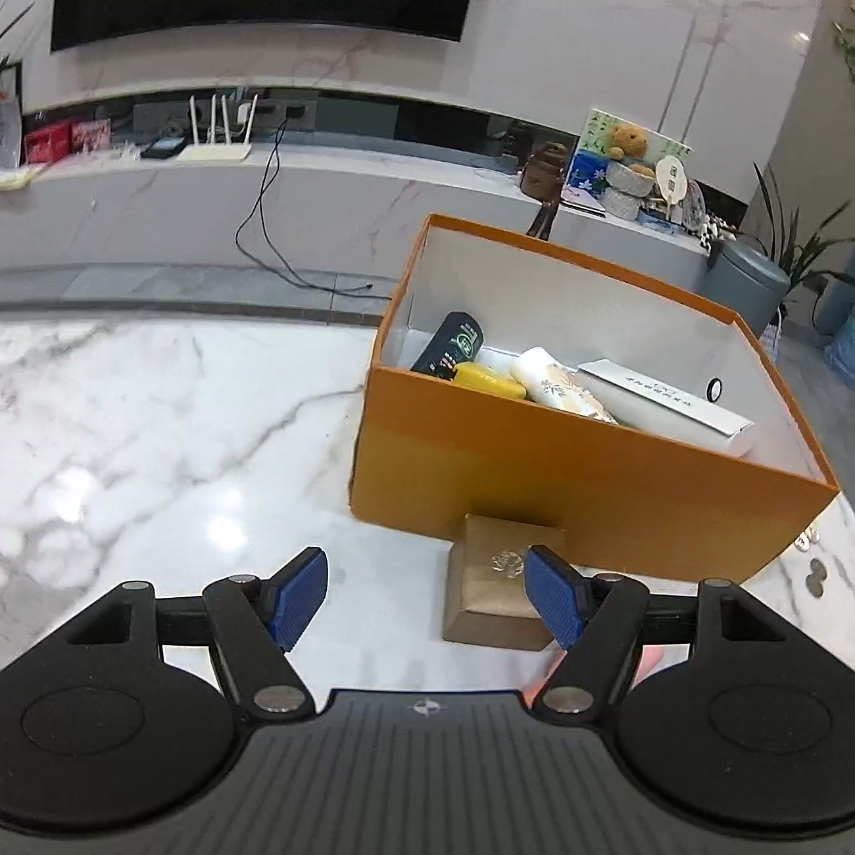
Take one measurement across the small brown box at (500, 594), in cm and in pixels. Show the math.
Actual size ≈ 6.7 cm
Edges: (494, 646), (510, 521)
Size in pixels = √((510 − 494)² + (646 − 521)²) = 126 px
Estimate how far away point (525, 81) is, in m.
1.110
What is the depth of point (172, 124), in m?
1.054
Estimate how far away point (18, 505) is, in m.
0.235
